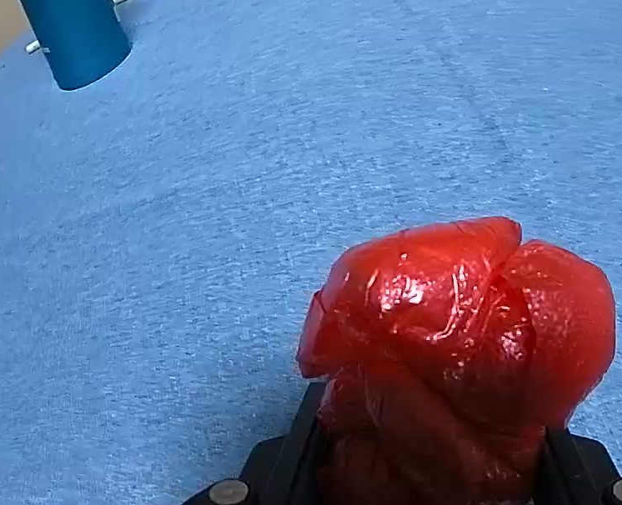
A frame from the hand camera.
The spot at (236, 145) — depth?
Roughly 24.9 centimetres
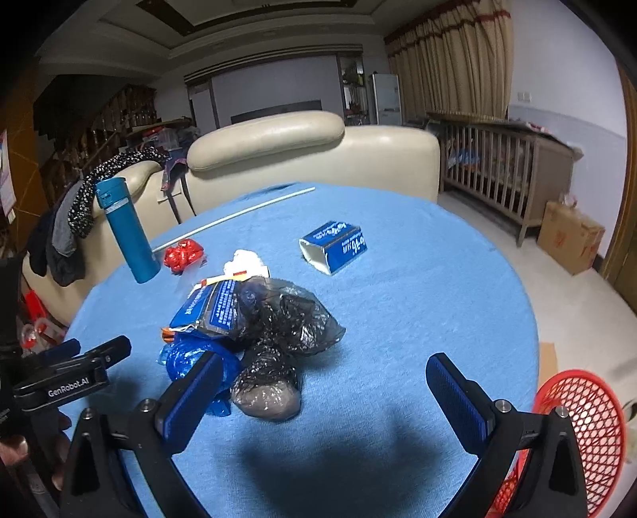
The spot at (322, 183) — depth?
Roughly 76.0 centimetres
